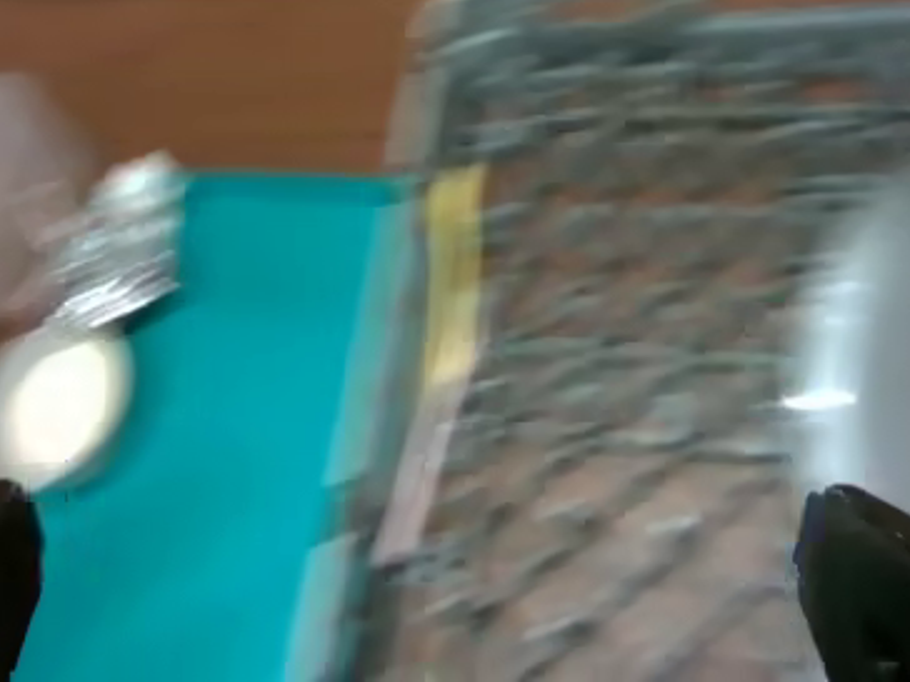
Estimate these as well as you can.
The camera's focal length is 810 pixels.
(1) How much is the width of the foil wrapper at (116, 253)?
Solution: 81 mm
